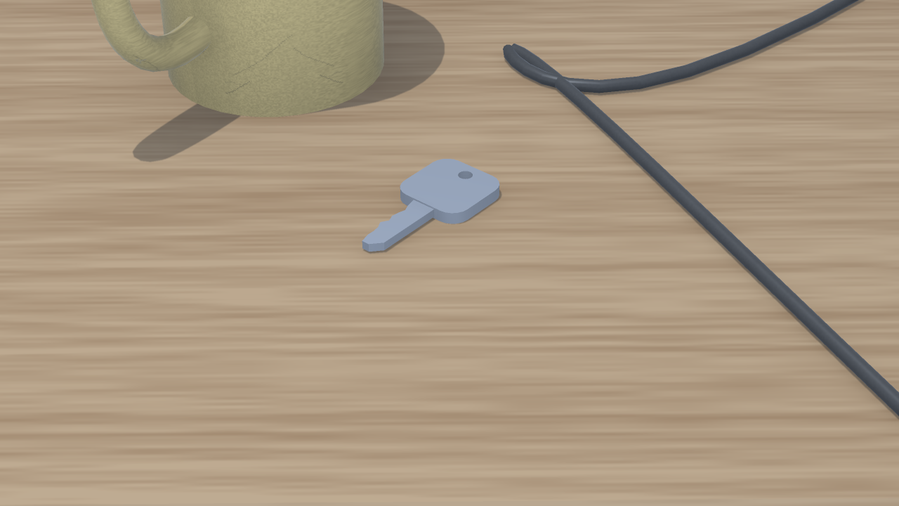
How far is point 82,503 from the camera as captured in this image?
1.153 ft

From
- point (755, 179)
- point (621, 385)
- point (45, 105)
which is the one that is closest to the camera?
point (621, 385)

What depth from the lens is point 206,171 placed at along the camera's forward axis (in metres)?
0.458

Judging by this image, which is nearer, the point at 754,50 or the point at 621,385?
the point at 621,385

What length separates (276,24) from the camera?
464 millimetres

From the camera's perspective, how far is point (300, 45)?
47.0 centimetres

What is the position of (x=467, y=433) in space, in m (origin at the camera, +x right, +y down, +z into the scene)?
(0.004, 0.040, 0.369)

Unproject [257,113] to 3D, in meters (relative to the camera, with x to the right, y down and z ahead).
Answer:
(-0.056, -0.041, 0.481)

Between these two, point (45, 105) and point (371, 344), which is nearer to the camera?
point (371, 344)

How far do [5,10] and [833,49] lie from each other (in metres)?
0.265

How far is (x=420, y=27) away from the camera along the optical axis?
1.727ft

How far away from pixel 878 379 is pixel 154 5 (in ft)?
0.901

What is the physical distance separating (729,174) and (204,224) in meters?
0.144

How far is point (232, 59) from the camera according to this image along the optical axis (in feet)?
1.546

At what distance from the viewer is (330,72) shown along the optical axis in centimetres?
47.9

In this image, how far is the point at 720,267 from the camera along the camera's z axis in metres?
0.420

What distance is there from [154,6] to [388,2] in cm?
7.6
